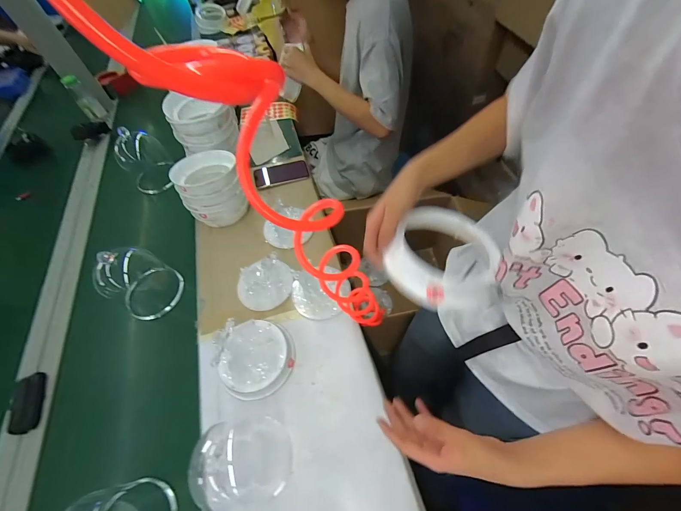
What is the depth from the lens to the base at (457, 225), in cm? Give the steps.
Edges: (382, 257), (501, 257)
Real size across the line of sight ≈ 15.2 cm
Apparent size = 501 - 382 = 119 px
Focal length ≈ 300 px
Depth = focal length * real size / apparent size = 300 * 15.2 / 119 = 38.3 cm
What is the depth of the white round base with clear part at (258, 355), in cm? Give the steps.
Edges: (212, 360), (294, 360)
Real size across the line of sight ≈ 15.9 cm
Apparent size = 294 - 212 = 82 px
Depth = focal length * real size / apparent size = 300 * 15.9 / 82 = 58.2 cm
